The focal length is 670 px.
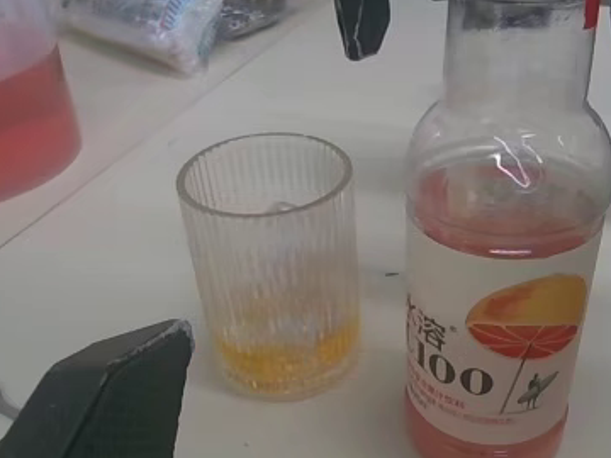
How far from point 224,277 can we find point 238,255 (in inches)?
0.53

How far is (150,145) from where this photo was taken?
50.2cm

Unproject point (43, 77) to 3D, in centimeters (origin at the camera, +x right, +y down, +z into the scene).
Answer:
(-17.1, -9.9, 45.9)

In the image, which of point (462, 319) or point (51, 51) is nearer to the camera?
point (462, 319)

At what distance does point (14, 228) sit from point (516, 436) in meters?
0.327

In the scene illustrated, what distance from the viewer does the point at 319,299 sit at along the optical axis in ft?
0.866

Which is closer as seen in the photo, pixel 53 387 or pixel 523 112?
pixel 53 387

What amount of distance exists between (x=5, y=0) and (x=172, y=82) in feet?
0.599

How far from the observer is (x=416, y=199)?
20.3 centimetres

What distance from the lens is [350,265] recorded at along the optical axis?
27.2 cm

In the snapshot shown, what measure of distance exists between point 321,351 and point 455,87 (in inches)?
5.15

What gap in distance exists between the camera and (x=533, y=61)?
0.577 ft

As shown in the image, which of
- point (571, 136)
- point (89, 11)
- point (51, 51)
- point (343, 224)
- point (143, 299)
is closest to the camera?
point (571, 136)

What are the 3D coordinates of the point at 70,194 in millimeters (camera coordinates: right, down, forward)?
(-153, -22, 453)

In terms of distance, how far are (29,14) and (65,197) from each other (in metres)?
0.117

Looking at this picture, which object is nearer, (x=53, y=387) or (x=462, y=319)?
(x=53, y=387)

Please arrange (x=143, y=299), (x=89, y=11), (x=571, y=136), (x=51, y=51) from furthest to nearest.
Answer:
(x=89, y=11), (x=51, y=51), (x=143, y=299), (x=571, y=136)

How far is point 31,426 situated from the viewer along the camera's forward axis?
0.220 feet

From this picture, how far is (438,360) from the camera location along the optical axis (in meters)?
0.222

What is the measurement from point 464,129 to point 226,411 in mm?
161

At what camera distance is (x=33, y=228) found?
16.60 inches

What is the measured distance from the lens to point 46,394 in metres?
0.072

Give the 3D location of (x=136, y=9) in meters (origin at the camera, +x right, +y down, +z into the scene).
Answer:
(-0.150, -0.196, 0.624)
